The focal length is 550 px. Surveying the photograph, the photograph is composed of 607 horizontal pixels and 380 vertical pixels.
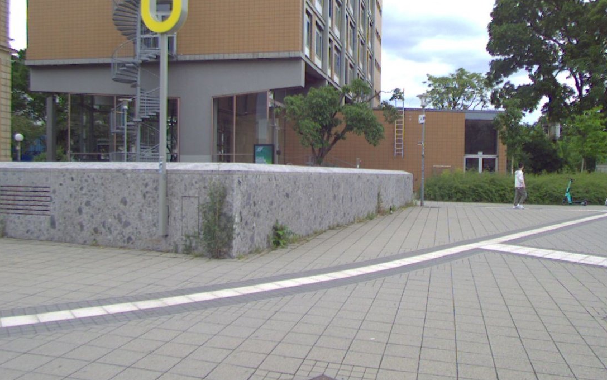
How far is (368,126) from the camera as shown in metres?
29.4

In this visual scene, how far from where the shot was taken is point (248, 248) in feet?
29.6

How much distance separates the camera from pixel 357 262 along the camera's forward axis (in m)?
8.38

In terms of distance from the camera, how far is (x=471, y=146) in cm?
3930

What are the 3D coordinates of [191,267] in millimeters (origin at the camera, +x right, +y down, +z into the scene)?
(-1556, 1047, 7794)

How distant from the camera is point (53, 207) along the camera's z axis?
392 inches

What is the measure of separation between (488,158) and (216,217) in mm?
33265

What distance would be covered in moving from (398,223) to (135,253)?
7.20 metres

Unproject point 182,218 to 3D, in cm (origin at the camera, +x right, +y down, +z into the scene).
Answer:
(-192, 43, 894)

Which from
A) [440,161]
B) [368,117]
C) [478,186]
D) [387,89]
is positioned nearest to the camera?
[478,186]

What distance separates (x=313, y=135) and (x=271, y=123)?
4248mm

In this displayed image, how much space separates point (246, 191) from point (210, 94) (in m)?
24.9

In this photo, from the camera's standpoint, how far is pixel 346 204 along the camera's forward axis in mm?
13868

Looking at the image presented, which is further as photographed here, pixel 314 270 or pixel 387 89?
pixel 387 89

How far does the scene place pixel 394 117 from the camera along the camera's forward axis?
30.3 metres

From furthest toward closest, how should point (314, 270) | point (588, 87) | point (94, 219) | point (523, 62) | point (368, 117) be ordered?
point (523, 62) → point (588, 87) → point (368, 117) → point (94, 219) → point (314, 270)

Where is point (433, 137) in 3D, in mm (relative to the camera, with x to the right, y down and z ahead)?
(8086, -3140, 34011)

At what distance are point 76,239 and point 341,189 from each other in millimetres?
6122

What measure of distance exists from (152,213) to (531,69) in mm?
55383

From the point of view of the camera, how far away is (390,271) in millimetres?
7778

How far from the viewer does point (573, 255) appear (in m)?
9.72

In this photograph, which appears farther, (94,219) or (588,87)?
(588,87)

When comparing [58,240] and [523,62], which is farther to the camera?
[523,62]
